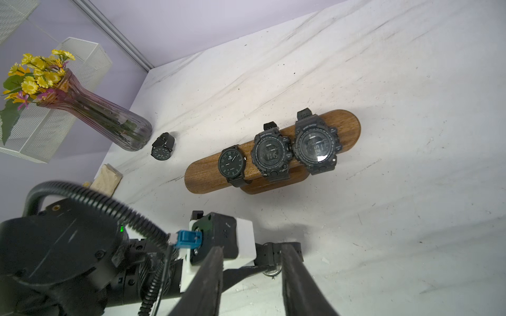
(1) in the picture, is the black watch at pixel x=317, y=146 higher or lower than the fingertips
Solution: higher
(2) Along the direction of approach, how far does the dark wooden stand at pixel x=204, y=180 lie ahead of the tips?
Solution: 16.1 centimetres
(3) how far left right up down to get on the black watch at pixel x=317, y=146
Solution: 7.5 centimetres right, 0.5 centimetres up
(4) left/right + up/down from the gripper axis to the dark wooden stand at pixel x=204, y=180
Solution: 7.0 centimetres left, 6.5 centimetres down
